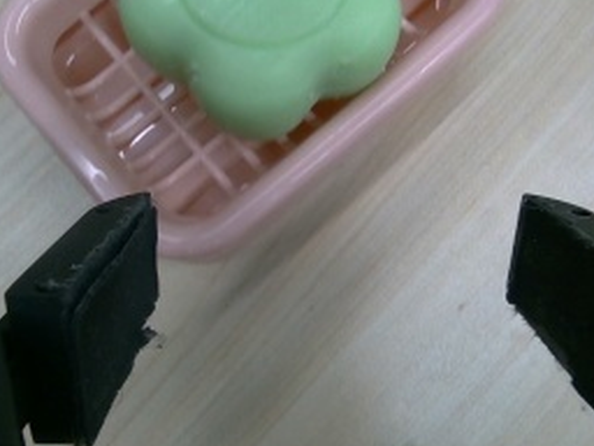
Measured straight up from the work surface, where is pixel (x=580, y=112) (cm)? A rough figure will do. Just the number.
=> 0
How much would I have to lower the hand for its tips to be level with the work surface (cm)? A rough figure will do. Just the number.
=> 4
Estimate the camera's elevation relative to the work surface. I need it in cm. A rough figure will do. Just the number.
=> 15
